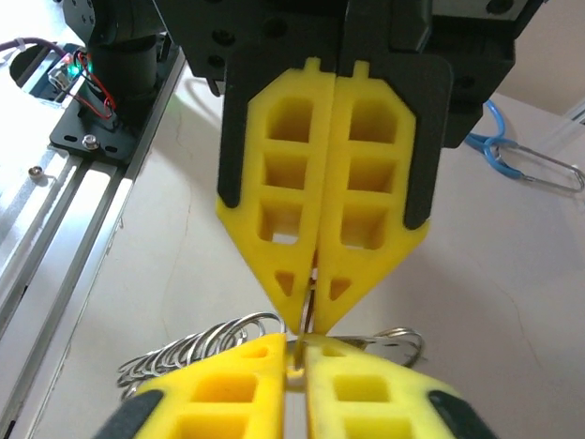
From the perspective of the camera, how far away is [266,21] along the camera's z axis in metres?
0.094

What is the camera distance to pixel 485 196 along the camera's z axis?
1.568ft

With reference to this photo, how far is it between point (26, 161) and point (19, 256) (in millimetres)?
90

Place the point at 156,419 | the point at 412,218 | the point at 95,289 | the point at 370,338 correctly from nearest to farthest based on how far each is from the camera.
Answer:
the point at 156,419, the point at 412,218, the point at 95,289, the point at 370,338

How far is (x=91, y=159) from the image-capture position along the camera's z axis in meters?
0.332

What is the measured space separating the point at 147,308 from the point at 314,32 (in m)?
0.251

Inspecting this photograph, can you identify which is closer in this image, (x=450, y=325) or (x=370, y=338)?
(x=370, y=338)

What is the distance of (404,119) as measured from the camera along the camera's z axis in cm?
8.4

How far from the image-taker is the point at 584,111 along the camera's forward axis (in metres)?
0.708

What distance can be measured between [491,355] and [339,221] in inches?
13.69

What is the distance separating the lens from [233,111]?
8.7 centimetres

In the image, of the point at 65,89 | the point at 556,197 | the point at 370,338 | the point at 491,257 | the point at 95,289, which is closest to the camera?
the point at 95,289

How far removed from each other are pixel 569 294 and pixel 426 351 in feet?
0.754

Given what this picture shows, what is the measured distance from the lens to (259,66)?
0.086 meters

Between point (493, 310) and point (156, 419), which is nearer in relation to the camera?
point (156, 419)

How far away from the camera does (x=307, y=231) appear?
0.087 metres

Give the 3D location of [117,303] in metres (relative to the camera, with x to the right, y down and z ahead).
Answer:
(-0.131, 0.063, 0.275)

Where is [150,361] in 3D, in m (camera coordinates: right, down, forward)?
(-0.101, 0.101, 0.260)

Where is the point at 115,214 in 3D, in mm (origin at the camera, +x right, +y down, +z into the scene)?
(-150, -4, 311)

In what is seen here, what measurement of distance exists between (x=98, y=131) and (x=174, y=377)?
334 millimetres

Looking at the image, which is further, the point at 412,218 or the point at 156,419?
the point at 412,218

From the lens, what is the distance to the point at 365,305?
1.113 ft

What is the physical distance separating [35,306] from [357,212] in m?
0.267
